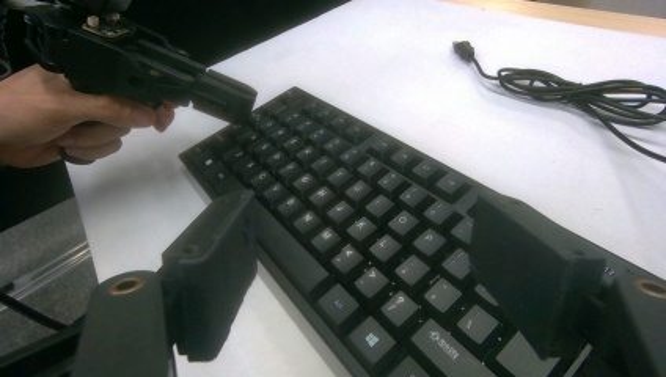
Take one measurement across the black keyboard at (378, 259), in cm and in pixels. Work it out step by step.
Real span ≈ 12.7 cm
Opposite edges: (306, 316), (478, 182)
Span in pixels = √((478 - 306)² + (316 - 182)²) = 218 px
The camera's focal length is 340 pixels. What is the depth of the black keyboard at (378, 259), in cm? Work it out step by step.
Distance from the camera = focal length · real span / span in pixels = 340 · 12.7 / 218 = 19.8 cm
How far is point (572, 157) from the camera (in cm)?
23.4
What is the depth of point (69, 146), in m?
0.259
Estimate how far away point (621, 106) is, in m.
0.244
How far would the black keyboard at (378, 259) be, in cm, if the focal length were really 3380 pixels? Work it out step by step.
Distance from the camera = focal length · real span / span in pixels = 3380 · 12.7 / 218 = 196.9 cm
